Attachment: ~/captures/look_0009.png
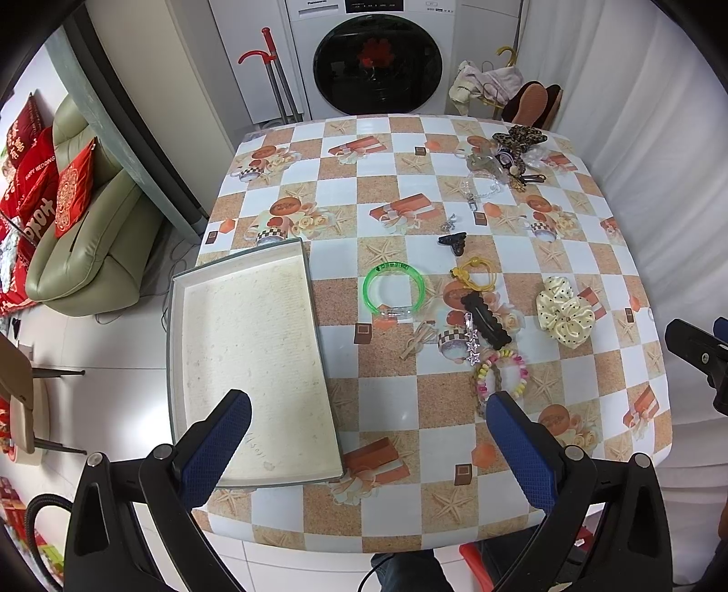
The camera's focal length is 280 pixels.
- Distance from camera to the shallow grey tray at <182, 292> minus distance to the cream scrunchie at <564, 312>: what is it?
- 8.2 cm.
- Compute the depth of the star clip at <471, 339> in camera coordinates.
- 31.8 cm.
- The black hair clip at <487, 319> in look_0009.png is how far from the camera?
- 32.5 cm.
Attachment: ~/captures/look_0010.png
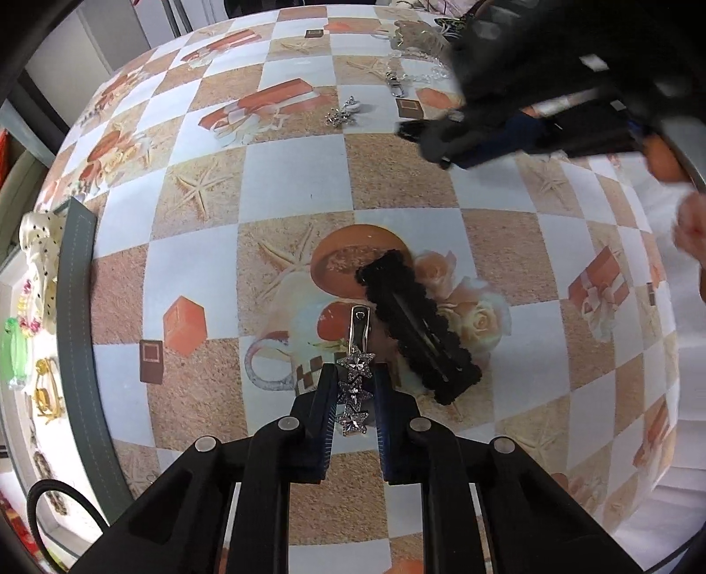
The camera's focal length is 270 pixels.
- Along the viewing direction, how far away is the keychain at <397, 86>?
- 17.4 cm.
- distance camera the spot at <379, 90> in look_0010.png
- 17.2 cm.
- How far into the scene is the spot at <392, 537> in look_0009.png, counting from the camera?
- 23.8 cm.
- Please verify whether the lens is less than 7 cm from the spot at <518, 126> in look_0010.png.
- No.
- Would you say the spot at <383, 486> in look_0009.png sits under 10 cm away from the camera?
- No.
